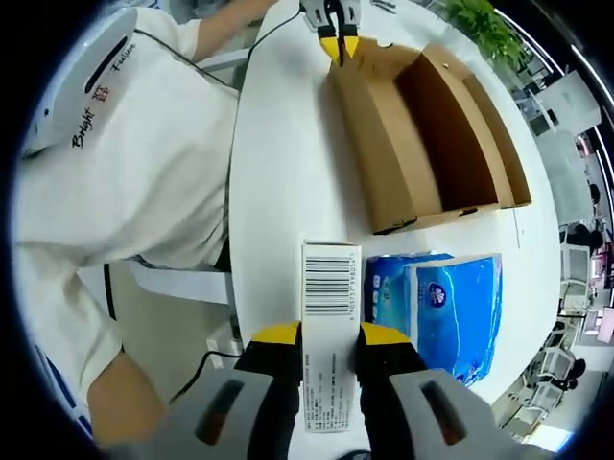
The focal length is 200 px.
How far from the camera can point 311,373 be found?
7.9 cm

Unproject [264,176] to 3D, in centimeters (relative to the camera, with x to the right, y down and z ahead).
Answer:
(-7.0, -6.7, 22.4)

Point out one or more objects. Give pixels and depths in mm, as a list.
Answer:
- blue tissue packs (452, 310): 113 mm
- bare desk (278, 220): 221 mm
- shoe box (427, 133): 271 mm

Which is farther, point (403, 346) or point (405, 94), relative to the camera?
point (405, 94)

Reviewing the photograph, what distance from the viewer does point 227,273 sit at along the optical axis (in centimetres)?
28.0

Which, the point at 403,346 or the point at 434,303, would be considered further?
the point at 434,303

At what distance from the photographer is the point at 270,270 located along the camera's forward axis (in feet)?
0.69

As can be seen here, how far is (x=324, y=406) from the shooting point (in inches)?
2.97

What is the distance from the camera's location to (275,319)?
20.5 cm

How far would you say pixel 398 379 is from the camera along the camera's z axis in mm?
54

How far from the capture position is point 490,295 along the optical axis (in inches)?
4.78

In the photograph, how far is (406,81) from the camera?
0.27 m

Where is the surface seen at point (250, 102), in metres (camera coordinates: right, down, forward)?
(-0.106, -0.193, 0.235)

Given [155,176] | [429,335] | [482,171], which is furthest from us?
[482,171]

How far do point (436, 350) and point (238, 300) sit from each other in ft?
0.65

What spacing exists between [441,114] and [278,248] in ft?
1.00

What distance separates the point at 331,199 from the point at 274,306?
13.8 cm

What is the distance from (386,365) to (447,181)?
285 millimetres
